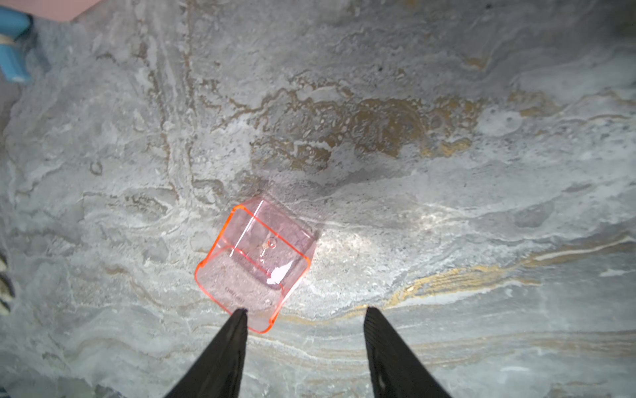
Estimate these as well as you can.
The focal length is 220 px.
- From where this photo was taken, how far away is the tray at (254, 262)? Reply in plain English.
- The distance from the camera to the tray at (254, 262) is 161 mm.
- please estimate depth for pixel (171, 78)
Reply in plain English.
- Pixel (171, 78) sits 141 mm from the camera.
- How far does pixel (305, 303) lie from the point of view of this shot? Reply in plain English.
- The distance from the camera to pixel (305, 303) comes out to 158 mm.
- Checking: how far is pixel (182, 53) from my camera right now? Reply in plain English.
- In camera coordinates, pixel (182, 53) has a depth of 134 mm.
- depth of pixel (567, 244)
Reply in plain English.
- The distance between the lens and pixel (567, 244) is 108 mm.
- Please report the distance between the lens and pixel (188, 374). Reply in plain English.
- Looking through the camera, pixel (188, 374) is about 62 mm away.
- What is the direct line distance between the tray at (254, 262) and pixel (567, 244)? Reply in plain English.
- The tray at (254, 262) and pixel (567, 244) sit about 175 mm from each other.
